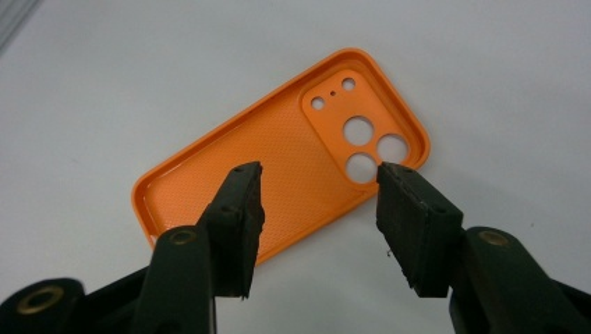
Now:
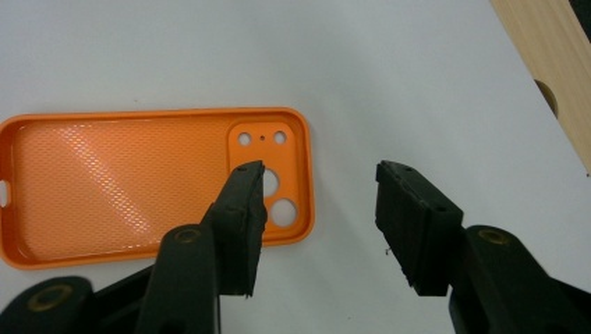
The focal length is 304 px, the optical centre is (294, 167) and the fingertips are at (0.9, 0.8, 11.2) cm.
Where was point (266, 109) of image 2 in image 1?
[322, 62]
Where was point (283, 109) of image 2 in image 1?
[337, 53]
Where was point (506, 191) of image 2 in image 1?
out of view
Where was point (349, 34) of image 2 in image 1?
out of view
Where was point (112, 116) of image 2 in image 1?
[206, 138]
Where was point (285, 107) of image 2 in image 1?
[337, 51]
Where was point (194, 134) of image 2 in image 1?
[274, 121]
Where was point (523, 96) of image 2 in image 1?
out of view
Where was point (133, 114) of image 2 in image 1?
[220, 128]
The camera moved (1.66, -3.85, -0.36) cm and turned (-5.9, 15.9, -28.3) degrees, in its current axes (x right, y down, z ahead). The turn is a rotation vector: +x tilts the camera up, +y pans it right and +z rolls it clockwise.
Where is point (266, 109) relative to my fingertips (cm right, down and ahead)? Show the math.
In image 1: (322, 62)
Lens distortion: small
Corrected for the turn = (322, 62) rotated by (5.9, -15.9, 28.3) degrees = (296, 34)
Shift in y = 34 - 109 = -75 px
Pixels from centre = 34 - 167 = -133 px
Depth = (focal length * move down - pixels from centre * move ahead) / shift = (304 * (-3.85) - (-133) * (-0.36)) / (-75) = (-1170.4 - 47.88) / (-75) = -1218.28 / (-75) = 16.2 cm
Right of the camera = (x - centre x) * depth / focal length = (266 - 294) * 16.2 / 304 = -1.5 cm
Down from the camera = (y - centre y) * depth / focal length = (109 - 167) * 16.2 / 304 = -3.1 cm
Offset = (right, down, depth) - fingertips = (-1.5, -3.1, 16.2) - (0.9, 0.8, 11.2) = (-2.4, -3.9, 5.0) cm
Between the fingers? no
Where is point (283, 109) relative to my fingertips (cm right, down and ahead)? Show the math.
In image 1: (337, 53)
Lens distortion: small
Corrected for the turn = (337, 53) rotated by (5.9, -15.9, 28.3) degrees = (313, 35)
Shift in y = 35 - 109 = -74 px
Pixels from centre = 35 - 167 = -132 px
Depth = (focal length * move down - pixels from centre * move ahead) / shift = (304 * (-3.85) - (-132) * (-0.36)) / (-74) = (-1170.4 - 47.52) / (-74) = -1217.92 / (-74) = 16.5 cm
Right of the camera = (x - centre x) * depth / focal length = (283 - 294) * 16.5 / 304 = -0.6 cm
Down from the camera = (y - centre y) * depth / focal length = (109 - 167) * 16.5 / 304 = -3.1 cm
Offset = (right, down, depth) - fingertips = (-0.6, -3.1, 16.5) - (0.9, 0.8, 11.2) = (-1.5, -3.9, 5.3) cm
Between the fingers? no
